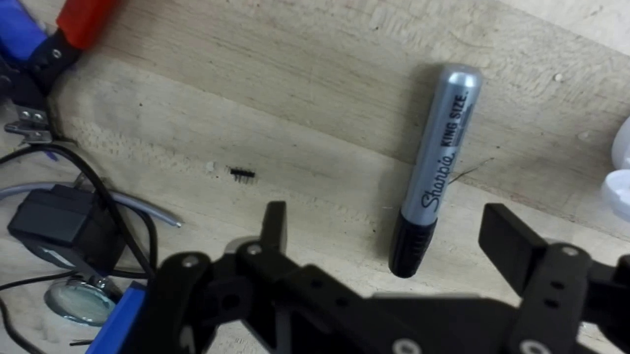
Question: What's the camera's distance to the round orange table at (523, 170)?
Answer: I can't answer that: there isn't a round orange table in the photo.

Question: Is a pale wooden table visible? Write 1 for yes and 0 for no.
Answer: 1

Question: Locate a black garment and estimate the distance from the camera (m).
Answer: There isn't a black garment in this view.

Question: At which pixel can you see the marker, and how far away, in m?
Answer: (435, 158), 0.188 m

